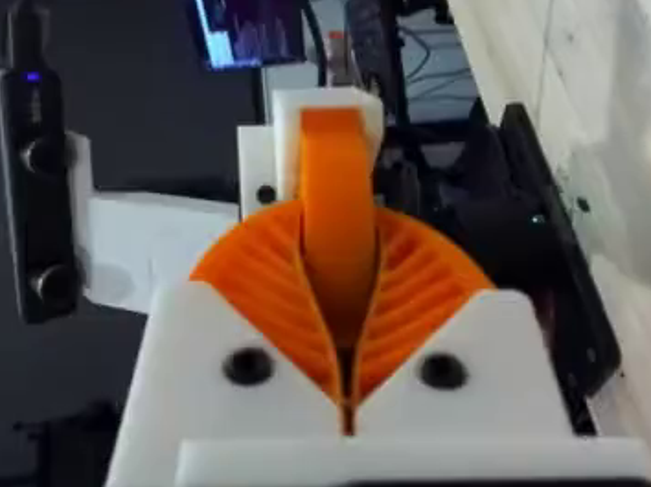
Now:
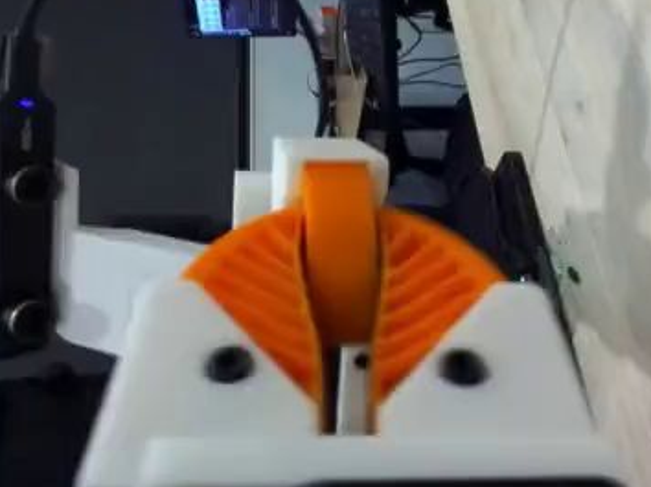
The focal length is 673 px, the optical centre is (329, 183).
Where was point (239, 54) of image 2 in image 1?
[252, 85]
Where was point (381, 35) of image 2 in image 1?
[383, 32]
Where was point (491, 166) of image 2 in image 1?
[496, 122]
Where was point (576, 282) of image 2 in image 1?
[587, 211]
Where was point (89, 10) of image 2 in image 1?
[103, 57]
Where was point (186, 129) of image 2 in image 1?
[206, 163]
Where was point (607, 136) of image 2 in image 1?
[600, 61]
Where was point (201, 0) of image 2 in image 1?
[210, 36]
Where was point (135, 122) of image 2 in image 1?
[155, 160]
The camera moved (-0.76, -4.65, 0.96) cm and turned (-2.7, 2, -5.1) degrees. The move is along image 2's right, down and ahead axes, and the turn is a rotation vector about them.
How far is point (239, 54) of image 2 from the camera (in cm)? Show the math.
In image 1: (252, 85)
Lens distortion: small
With the camera's turn undone = (252, 85) rotated by (2.7, -2, 5.1) degrees = (238, 44)
Shift in y = 44 − 54 = -10 px
Pixels from centre = 44 − 183 = -139 px
Depth = (focal length × move down − pixels from centre × move ahead) ÷ shift = (673 × (-4.65) − (-139) × 0.96) ÷ (-10) = (-3129.45 − (-133.44)) ÷ (-10) = -2996.01 ÷ (-10) = 299.6 cm
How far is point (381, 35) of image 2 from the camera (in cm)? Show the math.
In image 1: (383, 32)
Lens distortion: small
With the camera's turn undone = (383, 32) rotated by (2.7, -2, 5.1) degrees = (375, 3)
Shift in y = 3 − 35 = -32 px
Pixels from centre = 3 − 183 = -180 px
Depth = (focal length × move down − pixels from centre × move ahead) ÷ shift = (673 × (-4.65) − (-180) × 0.96) ÷ (-32) = (-3129.45 − (-172.8)) ÷ (-32) = -2956.65 ÷ (-32) = 92.4 cm
